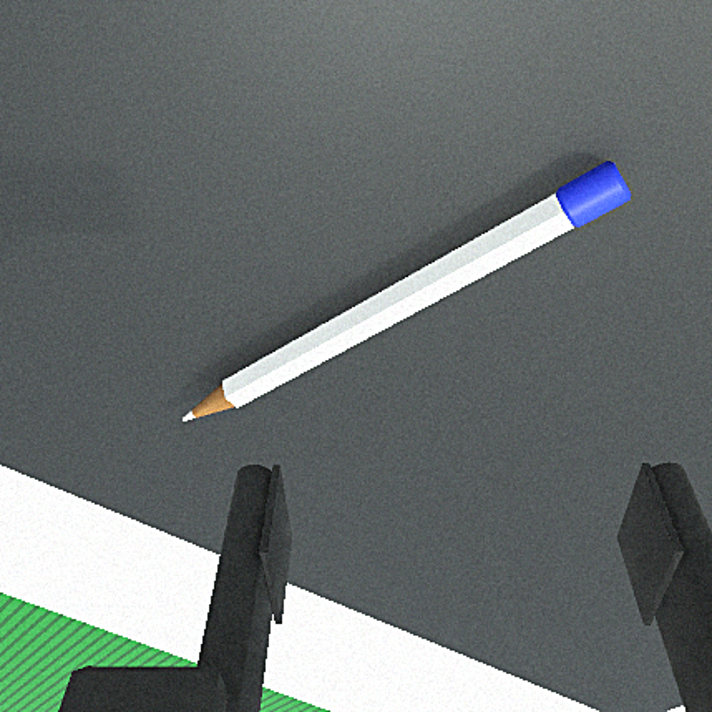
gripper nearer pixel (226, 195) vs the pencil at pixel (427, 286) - The pencil at pixel (427, 286)
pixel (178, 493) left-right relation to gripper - Left
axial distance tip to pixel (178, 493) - 90 mm
